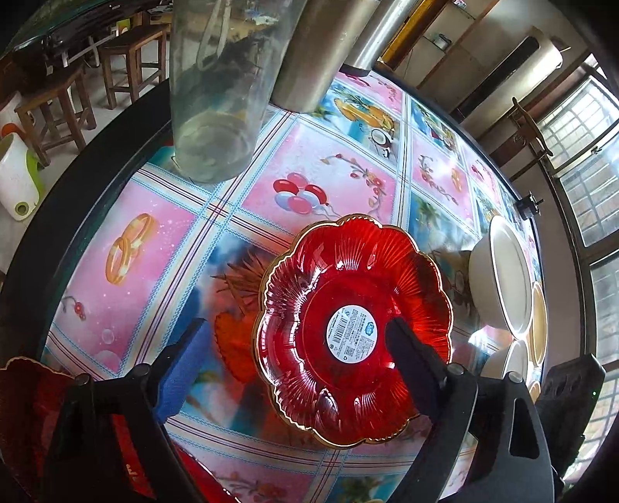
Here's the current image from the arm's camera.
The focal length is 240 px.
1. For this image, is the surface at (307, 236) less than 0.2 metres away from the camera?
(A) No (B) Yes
B
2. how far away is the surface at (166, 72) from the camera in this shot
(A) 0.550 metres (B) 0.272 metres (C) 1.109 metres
C
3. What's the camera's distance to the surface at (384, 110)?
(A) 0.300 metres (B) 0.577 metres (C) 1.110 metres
A
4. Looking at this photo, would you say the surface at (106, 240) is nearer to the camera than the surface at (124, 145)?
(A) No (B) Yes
B
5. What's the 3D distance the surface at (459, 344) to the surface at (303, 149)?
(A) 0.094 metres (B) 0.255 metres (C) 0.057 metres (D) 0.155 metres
B
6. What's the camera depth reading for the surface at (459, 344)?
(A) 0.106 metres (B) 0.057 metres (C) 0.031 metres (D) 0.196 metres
D
